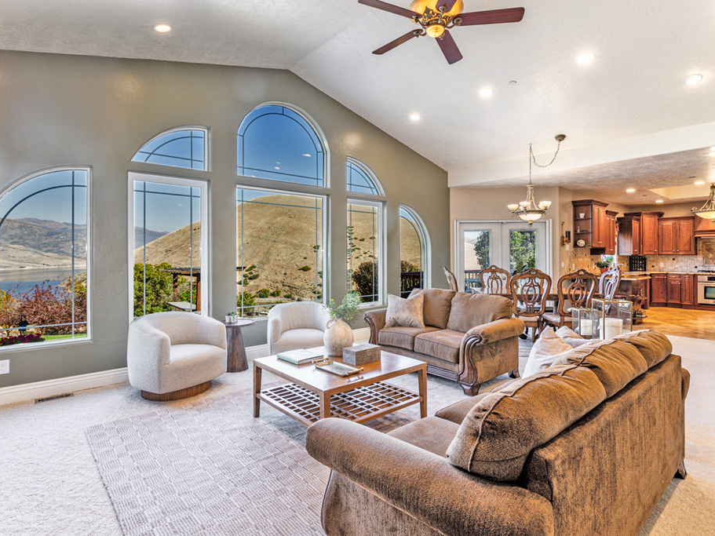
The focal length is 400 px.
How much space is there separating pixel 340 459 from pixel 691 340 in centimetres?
678

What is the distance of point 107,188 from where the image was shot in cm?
399

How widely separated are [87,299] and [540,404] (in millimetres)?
4202

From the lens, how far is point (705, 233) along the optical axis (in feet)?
31.0

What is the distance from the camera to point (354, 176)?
6.20 meters

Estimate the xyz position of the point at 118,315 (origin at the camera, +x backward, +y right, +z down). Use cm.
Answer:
(-406, -241, 48)

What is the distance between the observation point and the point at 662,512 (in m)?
1.99

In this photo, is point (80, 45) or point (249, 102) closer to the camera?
point (80, 45)

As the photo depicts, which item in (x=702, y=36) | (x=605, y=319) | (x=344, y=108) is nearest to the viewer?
(x=605, y=319)

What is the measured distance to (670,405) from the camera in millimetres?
1941

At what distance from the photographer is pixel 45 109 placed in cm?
365

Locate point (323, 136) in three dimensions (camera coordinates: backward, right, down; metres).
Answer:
(-5.76, -0.48, -1.88)

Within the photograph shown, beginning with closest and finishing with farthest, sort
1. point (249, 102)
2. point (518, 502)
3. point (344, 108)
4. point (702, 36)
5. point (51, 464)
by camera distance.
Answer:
point (518, 502) < point (51, 464) < point (702, 36) < point (249, 102) < point (344, 108)

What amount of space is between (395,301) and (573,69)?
3.19 m

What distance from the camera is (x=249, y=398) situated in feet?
11.8

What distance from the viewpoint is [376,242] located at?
6574mm

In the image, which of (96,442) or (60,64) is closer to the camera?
(96,442)

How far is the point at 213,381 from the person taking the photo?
4093mm

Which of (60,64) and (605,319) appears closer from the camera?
(605,319)

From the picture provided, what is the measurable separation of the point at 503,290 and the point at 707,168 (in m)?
3.55

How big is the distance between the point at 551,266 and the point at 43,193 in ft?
25.3

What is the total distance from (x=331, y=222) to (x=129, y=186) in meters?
2.59

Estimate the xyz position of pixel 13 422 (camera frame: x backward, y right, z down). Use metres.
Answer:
(-3.09, -2.65, 1.19)
